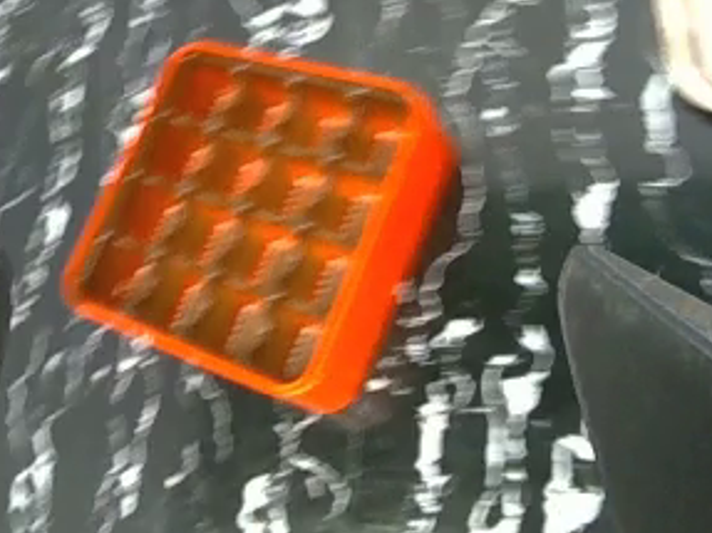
Prompt: Is pixel (234, 440) at less than 100 cm from the camera?
[A] Yes [B] No
Response: [A]

Prompt: Does pixel (343, 276) fall at a range of less than 71 cm from the camera?
[A] No [B] Yes
Response: [B]

Prompt: What's the camera's distance to pixel (204, 70)?
[A] 61.3 cm [B] 15.9 cm [C] 31.2 cm [D] 120.3 cm
Response: [A]

Prompt: For pixel (685, 338) and pixel (599, 199), which is farther from the camera?
[A] pixel (685, 338) [B] pixel (599, 199)
Response: [B]

Prompt: I want to know how far pixel (85, 286) is from the camera.
[A] 27.7 cm [B] 59.0 cm [C] 13.0 cm
Response: [B]

Prompt: Quick one: depth of pixel (705, 459)?
[A] 4.9 cm [B] 2.3 cm [C] 22.5 cm [D] 10.5 cm
Response: [D]

Prompt: I'm wondering how far pixel (343, 276) is from pixel (234, 440).
[A] 6.9 cm [B] 11.5 cm
Response: [B]

